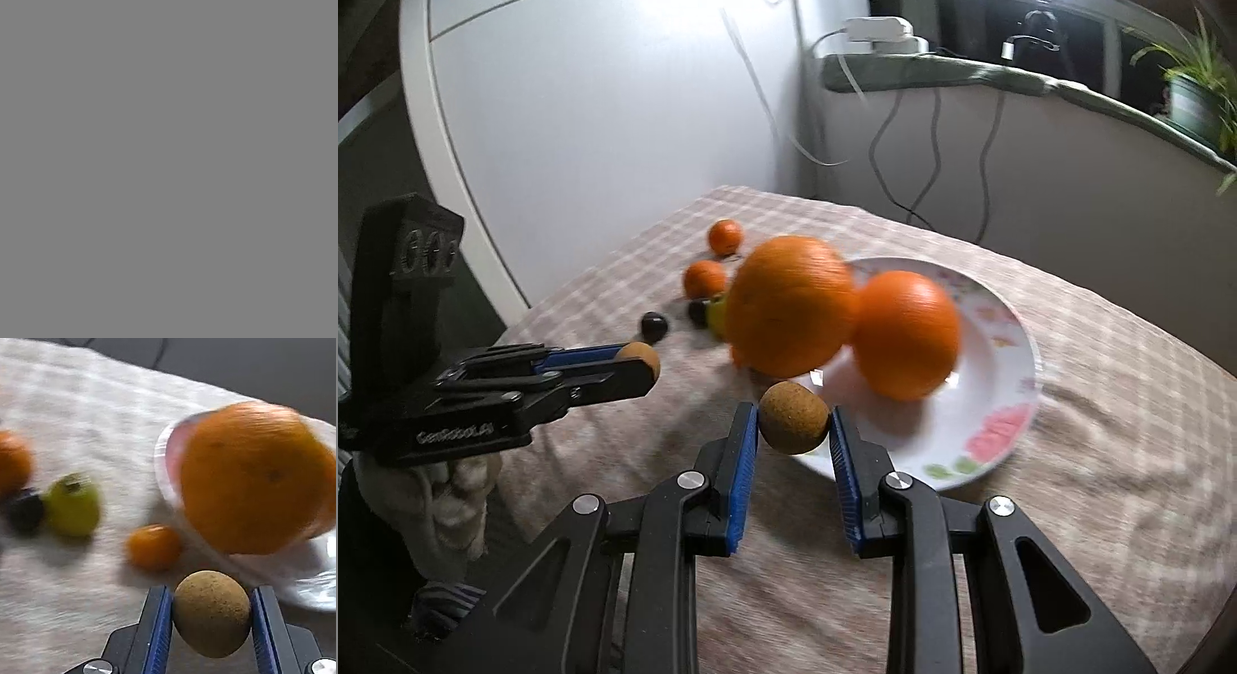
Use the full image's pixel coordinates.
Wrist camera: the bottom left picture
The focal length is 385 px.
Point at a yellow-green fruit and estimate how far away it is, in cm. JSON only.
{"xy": [72, 506], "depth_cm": 18.6}
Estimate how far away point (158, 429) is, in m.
0.302
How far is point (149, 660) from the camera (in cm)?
8.4
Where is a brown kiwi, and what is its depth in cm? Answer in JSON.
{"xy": [213, 614], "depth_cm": 11.1}
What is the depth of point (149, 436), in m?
0.291
